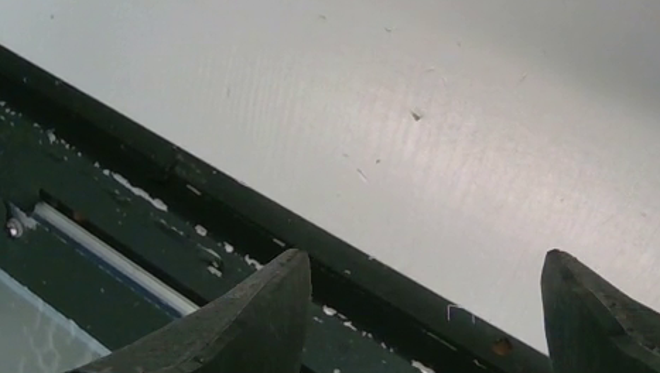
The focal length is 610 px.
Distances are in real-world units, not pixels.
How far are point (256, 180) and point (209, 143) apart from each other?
3.1 cm

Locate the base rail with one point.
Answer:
[253,262]

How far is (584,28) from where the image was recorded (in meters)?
0.196

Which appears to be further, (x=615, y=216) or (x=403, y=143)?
(x=403, y=143)

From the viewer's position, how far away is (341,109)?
26.0 centimetres

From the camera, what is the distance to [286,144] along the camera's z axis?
0.928 feet

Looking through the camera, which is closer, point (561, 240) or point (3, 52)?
point (561, 240)

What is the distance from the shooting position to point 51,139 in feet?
1.225

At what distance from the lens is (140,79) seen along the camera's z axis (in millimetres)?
322

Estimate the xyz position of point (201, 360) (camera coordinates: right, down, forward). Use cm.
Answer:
(-1.7, 2.3, 8.5)

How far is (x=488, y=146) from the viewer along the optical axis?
22.7cm

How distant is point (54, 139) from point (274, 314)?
29.5 cm

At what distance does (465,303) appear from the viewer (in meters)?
0.254

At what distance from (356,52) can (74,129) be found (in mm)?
197

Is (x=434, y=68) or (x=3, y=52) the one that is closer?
(x=434, y=68)

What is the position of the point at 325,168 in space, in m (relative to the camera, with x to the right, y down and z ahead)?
(-0.001, -0.008, 0.274)

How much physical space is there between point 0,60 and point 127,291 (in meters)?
0.156

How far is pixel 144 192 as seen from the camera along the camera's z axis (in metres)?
0.343
